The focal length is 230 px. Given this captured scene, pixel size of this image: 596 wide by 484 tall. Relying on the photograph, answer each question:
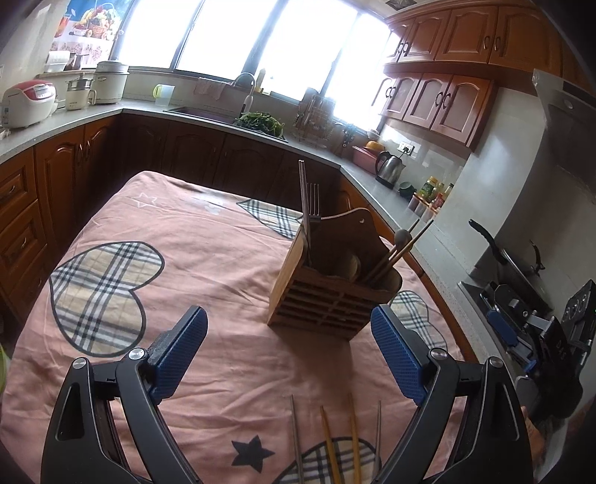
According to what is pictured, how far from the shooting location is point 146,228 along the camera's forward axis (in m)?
0.35

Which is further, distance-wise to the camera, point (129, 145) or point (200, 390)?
point (129, 145)

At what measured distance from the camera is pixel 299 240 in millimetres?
273

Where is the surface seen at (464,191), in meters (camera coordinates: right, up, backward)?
(0.794, 0.234, -0.783)

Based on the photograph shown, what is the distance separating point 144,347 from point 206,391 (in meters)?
0.09

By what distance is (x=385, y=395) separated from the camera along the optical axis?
26.1 centimetres

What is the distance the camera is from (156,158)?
1.15 metres

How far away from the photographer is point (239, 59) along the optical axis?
4.652 feet

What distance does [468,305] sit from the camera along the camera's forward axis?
479 millimetres

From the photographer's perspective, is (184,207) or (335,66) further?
(335,66)

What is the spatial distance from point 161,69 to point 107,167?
1041 mm

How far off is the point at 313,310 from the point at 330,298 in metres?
0.03

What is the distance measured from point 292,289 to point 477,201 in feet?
3.08

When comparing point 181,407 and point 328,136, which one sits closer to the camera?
point 181,407

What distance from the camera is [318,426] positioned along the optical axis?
20.3cm

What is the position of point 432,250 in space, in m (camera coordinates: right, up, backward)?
(0.529, -0.023, -0.717)

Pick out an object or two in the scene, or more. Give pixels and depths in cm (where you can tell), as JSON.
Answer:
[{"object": "fork", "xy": [315, 201], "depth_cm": 28.9}, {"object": "rice cooker", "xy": [28, 102]}, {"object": "wooden utensil holder", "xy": [332, 290], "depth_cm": 27.2}, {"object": "pink tablecloth", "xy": [209, 261], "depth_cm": 36.2}, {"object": "kettle", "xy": [389, 168], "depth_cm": 138.2}, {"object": "pan", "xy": [512, 261]}]

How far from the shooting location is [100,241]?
0.925ft
